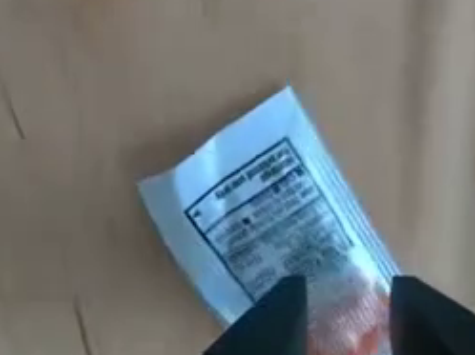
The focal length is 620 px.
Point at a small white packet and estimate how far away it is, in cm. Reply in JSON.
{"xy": [256, 203], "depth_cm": 11.0}
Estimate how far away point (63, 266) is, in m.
0.107
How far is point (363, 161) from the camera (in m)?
0.112
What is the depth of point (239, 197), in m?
0.109
